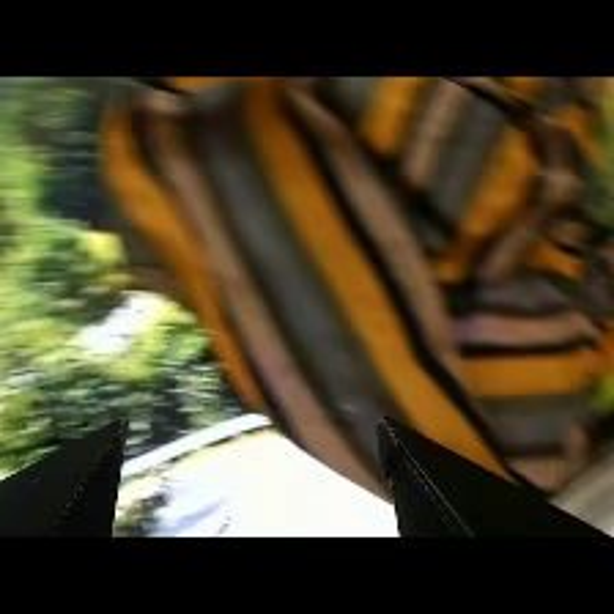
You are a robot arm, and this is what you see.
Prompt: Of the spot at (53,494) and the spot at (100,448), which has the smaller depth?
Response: Closer: the spot at (53,494)

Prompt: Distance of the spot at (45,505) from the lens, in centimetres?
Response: Around 11.8 centimetres.

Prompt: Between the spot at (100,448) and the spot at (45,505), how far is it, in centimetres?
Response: It comes to 2.4 centimetres.

